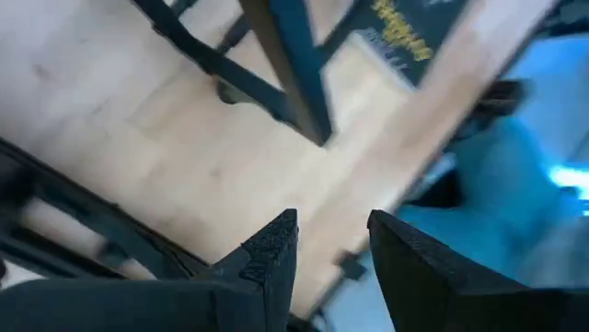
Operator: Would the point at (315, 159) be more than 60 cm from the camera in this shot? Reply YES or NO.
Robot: NO
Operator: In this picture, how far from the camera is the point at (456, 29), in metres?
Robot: 0.397 m
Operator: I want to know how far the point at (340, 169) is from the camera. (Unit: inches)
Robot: 14.7 in
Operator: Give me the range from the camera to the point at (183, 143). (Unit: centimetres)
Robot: 28.8 cm
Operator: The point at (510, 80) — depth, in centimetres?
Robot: 43.1 cm
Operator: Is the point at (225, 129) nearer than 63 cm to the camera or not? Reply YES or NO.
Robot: YES
